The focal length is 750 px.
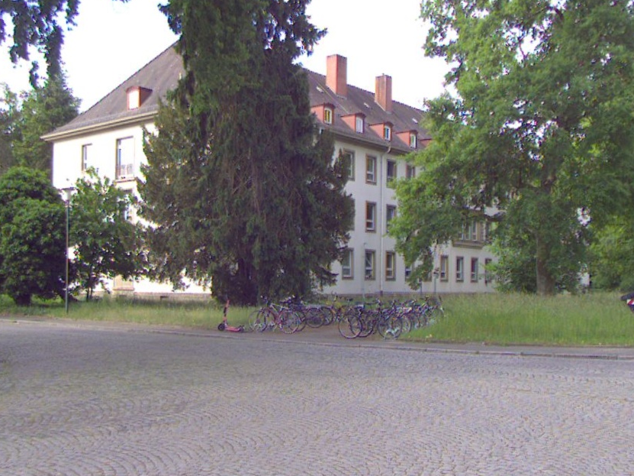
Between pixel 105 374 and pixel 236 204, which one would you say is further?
pixel 236 204

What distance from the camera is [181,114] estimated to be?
3208 centimetres

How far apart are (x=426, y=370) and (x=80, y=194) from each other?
28.1 metres

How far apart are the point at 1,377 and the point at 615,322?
1684 centimetres

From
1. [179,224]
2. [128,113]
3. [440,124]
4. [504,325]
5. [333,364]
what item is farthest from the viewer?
[128,113]

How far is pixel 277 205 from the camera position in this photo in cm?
3039

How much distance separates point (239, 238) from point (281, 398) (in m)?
25.9

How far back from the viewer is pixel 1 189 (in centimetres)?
3488

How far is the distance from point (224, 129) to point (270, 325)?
374 inches

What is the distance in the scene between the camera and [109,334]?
19.7m

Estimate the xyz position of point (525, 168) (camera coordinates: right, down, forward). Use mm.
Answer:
(12250, -3944, 47058)

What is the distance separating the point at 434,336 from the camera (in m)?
20.5

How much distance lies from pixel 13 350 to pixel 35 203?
19.7m

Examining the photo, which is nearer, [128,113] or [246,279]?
[246,279]

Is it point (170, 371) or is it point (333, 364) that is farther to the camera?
point (333, 364)

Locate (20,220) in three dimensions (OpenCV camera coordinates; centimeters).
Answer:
(-1362, -81, 3330)

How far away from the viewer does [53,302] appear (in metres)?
32.4

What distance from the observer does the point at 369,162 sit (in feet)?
193

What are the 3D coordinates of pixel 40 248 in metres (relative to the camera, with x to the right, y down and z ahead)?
(-12.97, 0.45, 33.91)

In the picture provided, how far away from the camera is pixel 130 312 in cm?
2869

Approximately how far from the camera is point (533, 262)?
4225 cm

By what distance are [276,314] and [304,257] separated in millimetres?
6749

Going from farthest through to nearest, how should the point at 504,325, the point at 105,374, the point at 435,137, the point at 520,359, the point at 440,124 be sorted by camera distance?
1. the point at 435,137
2. the point at 440,124
3. the point at 504,325
4. the point at 520,359
5. the point at 105,374
